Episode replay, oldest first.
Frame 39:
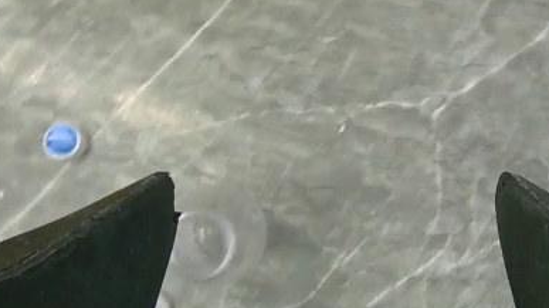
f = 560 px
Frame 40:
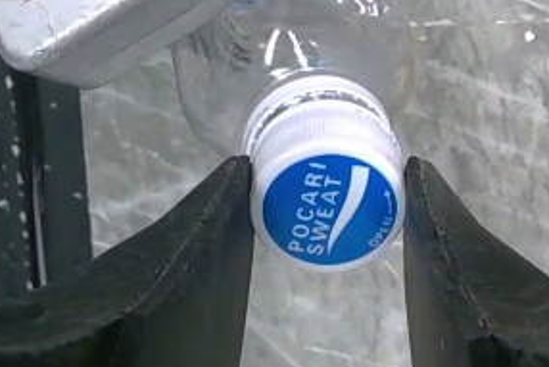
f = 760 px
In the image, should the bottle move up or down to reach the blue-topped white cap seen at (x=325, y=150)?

down

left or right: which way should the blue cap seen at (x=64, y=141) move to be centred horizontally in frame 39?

right

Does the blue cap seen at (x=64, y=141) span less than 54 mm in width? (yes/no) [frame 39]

yes

